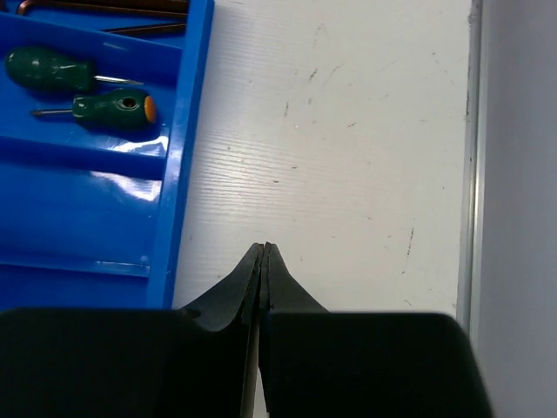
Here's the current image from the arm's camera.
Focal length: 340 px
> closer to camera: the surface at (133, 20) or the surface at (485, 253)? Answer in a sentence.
The closer one is the surface at (133, 20).
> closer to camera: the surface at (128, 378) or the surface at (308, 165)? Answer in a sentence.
The closer one is the surface at (128, 378).
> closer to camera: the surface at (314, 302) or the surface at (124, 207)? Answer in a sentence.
The closer one is the surface at (314, 302).
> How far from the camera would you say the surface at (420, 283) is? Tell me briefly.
About 32.2 cm.
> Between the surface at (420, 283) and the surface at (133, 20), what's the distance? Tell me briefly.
Around 35.4 cm.
